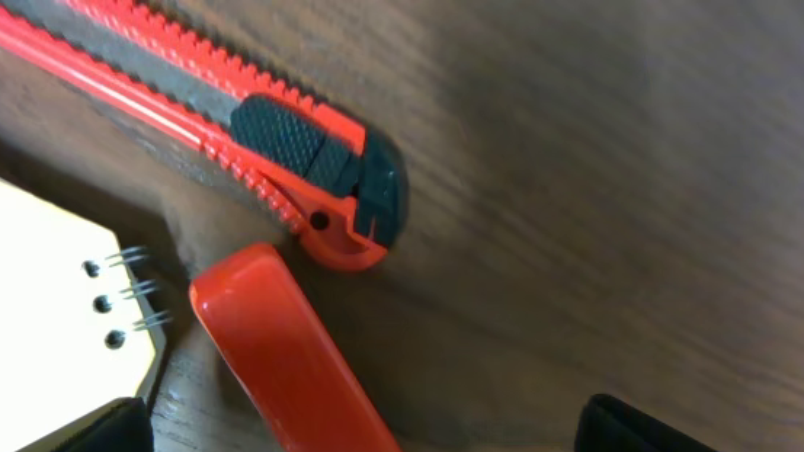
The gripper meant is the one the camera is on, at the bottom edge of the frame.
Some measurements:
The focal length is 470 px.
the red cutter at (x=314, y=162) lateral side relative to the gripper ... left
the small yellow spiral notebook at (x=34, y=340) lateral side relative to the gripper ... left
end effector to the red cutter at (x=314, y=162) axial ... 5.1 cm
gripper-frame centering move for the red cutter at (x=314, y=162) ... 1.2 cm left and 4.3 cm up
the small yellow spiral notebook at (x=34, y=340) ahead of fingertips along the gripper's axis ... 1.2 cm
